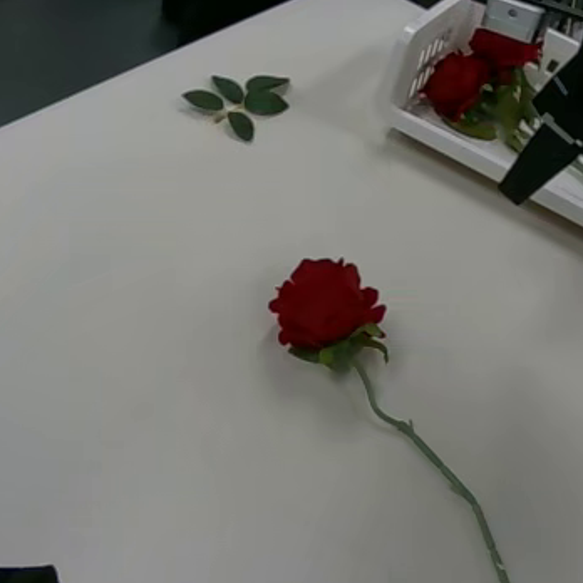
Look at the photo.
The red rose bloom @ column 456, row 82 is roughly 6cm across.
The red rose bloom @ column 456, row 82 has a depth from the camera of 80cm.
